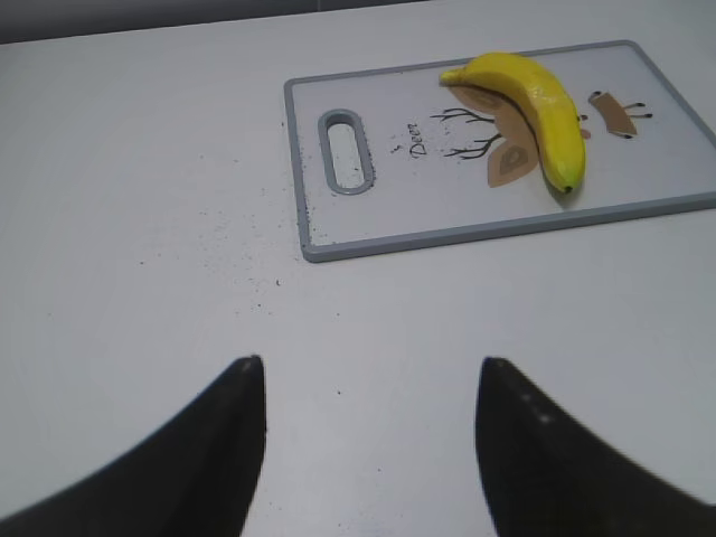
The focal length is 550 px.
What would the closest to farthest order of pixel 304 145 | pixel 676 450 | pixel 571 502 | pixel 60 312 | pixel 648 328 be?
pixel 571 502 → pixel 676 450 → pixel 648 328 → pixel 60 312 → pixel 304 145

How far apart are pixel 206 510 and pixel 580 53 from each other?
0.583 metres

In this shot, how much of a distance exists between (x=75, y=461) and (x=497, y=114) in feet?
1.398

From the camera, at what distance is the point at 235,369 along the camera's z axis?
4.30 inches

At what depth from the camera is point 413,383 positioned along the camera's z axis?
354 mm

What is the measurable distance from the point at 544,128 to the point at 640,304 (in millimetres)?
160

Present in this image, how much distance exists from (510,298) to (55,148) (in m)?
0.437

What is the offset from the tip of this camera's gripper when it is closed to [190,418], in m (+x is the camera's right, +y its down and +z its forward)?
(-0.030, -0.005, -0.030)

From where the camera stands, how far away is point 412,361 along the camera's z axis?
0.364 meters

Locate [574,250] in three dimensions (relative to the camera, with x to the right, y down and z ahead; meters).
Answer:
(0.160, -0.002, 0.413)

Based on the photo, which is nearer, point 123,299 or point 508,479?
point 508,479

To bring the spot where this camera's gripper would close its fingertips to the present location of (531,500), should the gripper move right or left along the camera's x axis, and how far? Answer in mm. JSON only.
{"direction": "right", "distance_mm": 25}

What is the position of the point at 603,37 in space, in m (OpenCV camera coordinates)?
(0.252, -0.223, 0.574)

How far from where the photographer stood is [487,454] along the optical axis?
110mm

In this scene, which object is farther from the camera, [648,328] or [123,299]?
[123,299]

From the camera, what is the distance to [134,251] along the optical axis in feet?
1.439

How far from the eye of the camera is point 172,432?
0.282ft

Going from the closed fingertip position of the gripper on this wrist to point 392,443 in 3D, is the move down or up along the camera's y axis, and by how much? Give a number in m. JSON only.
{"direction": "down", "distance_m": 0.082}

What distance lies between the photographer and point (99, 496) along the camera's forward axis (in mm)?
68

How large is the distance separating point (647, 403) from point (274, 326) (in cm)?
24.4

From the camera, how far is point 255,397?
10.7cm

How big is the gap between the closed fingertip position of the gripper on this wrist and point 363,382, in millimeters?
243

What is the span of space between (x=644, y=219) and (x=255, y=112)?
35.8cm

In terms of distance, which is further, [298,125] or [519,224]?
[298,125]

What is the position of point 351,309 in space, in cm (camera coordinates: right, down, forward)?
(-0.6, 4.1, 39.2)

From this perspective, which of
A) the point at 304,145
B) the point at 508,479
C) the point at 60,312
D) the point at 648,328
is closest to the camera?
the point at 508,479

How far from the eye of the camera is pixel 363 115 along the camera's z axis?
518 millimetres
